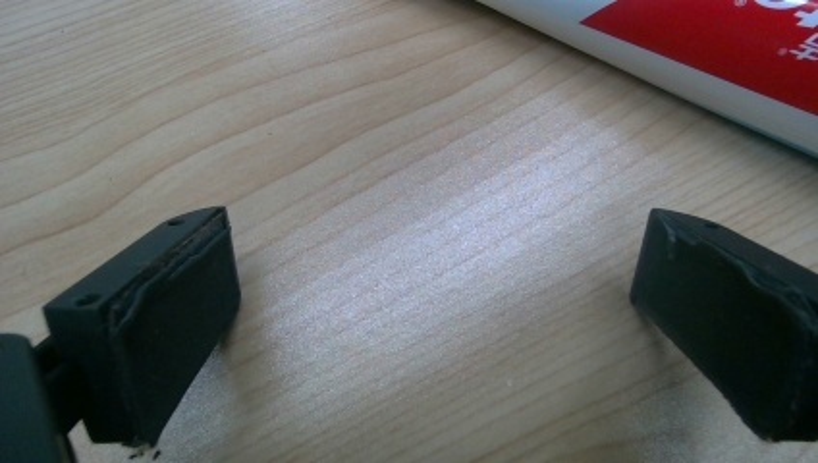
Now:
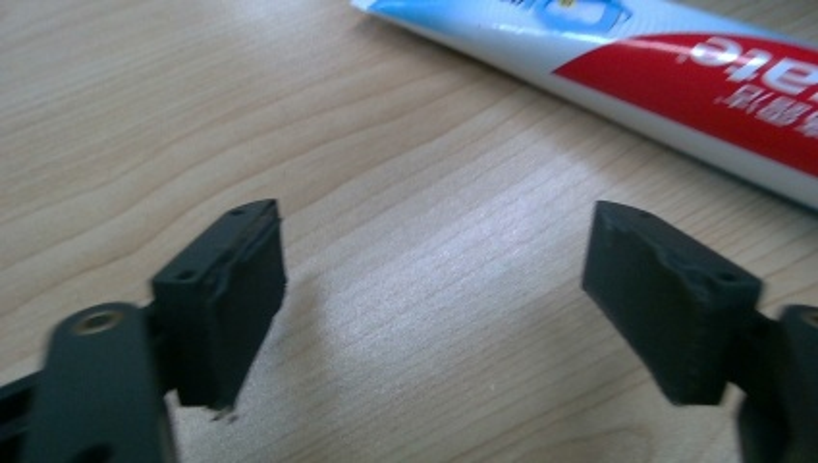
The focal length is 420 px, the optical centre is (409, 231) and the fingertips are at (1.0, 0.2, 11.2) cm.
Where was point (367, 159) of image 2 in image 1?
[366, 119]
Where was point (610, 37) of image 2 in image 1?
out of view
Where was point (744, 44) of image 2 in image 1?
out of view
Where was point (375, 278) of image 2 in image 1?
[373, 254]
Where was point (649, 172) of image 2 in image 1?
[688, 141]
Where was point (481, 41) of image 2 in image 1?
out of view
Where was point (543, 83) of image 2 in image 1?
[569, 37]
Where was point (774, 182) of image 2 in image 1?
out of view
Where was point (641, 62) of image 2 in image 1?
[690, 7]
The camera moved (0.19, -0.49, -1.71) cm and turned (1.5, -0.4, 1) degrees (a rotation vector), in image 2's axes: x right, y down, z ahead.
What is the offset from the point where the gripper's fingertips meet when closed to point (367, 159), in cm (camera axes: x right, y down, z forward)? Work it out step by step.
Same point in image 1: (366, 119)
Lens distortion: small
With the camera's turn undone = (366, 119) rotated by (-1.5, 0.4, -1) degrees = (367, 132)
Disparity in y = 132 - 159 = -27 px
Pixels from centre = 132 - 231 = -99 px
Depth = (focal length × move down - pixels from centre × move ahead) / disparity = (420 × (-0.49) - (-99) × (-1.71)) / (-27) = (-205.8 - 169.29) / (-27) = -375.09 / (-27) = 13.9 cm
Right of the camera = (x - centre x) × depth / focal length = (367 - 409) × 13.9 / 420 = -1.4 cm
Down from the camera = (y - centre y) × depth / focal length = (159 - 231) × 13.9 / 420 = -2.4 cm
From the fingertips = (right, down, depth) - fingertips = (-1.4, -2.4, 13.9) - (1.0, 0.2, 11.2) = (-2.4, -2.6, 2.7) cm
Between the fingers? no
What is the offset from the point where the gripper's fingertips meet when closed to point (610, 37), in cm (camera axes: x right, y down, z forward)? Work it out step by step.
Same point in image 1: out of view, so can't triangulate
Estimated depth ≈ 12.2 cm
Right of the camera = (x - centre x) × depth / focal length = (610 - 409) × 12.2 / 420 = 5.8 cm
Down from the camera = (y - centre y) × depth / focal length = (37 - 231) × 12.2 / 420 = -5.6 cm
From the fingertips = (right, down, depth) - fingertips = (5.8, -5.6, 12.2) - (1.0, 0.2, 11.2) = (4.8, -5.8, 1.0) cm
Between the fingers? no
